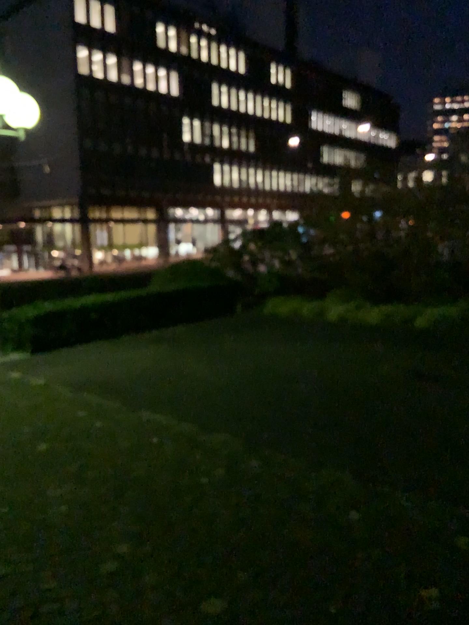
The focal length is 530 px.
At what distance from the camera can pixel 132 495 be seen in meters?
3.26

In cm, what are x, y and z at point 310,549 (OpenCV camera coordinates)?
(38, 121, 263)

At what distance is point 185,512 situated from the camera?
3027 mm

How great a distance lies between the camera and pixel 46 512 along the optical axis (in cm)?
307

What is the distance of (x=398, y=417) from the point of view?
4504mm

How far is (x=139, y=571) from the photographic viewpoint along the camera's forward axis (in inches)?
98.8

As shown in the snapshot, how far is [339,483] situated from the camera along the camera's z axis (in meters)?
3.33

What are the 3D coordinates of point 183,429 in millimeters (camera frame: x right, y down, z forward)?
(-416, 1028, 4391)

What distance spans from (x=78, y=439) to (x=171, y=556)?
6.13 feet

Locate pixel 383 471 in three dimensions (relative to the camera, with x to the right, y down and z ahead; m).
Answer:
(0.99, 1.09, 3.50)

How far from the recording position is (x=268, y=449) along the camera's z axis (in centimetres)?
393

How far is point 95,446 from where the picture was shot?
407 cm

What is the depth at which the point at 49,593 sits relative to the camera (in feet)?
7.80

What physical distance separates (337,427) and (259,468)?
1.01 m
